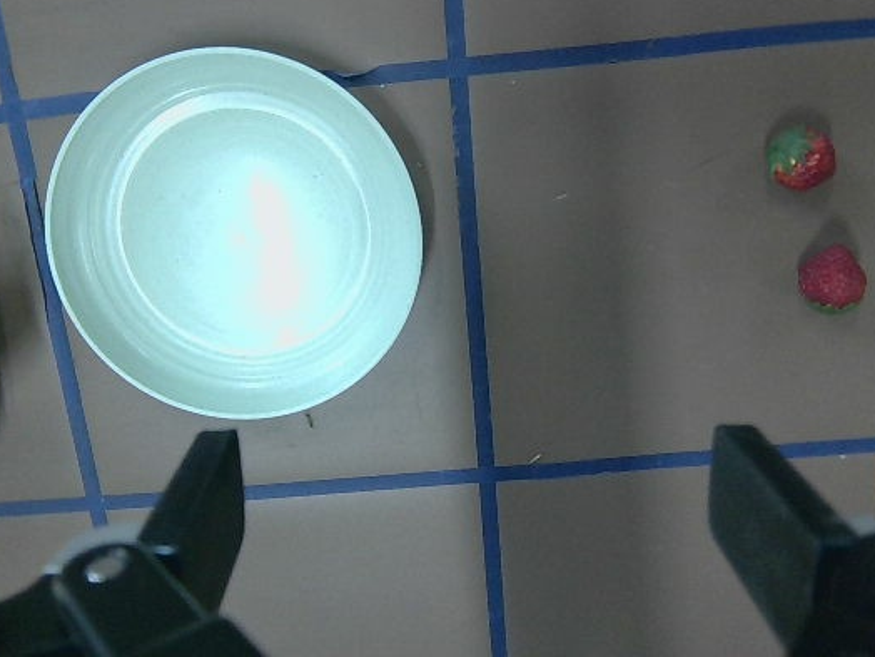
[request] is the strawberry at pixel column 830, row 280 more right than the gripper fingers
[reply] Yep
[request] Does the plate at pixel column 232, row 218 lie on the left-hand or right-hand side of the gripper?
[reply] Left
